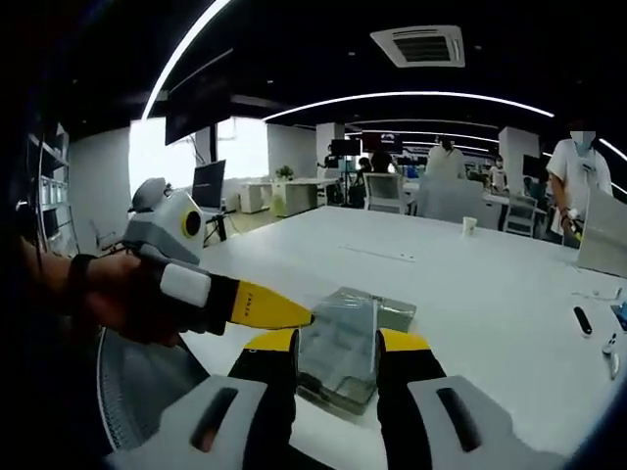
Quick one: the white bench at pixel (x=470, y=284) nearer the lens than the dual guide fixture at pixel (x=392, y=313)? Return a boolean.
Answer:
false
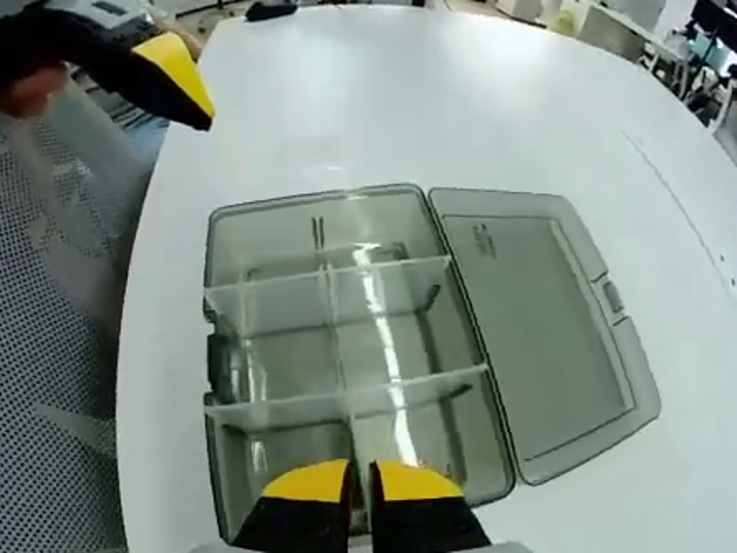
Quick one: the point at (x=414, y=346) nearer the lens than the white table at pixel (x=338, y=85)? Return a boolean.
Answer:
true
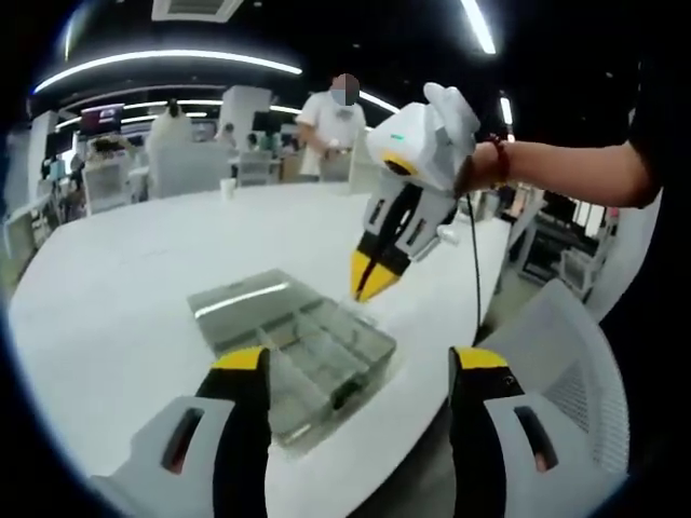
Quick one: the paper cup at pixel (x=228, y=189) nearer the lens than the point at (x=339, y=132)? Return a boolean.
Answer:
true
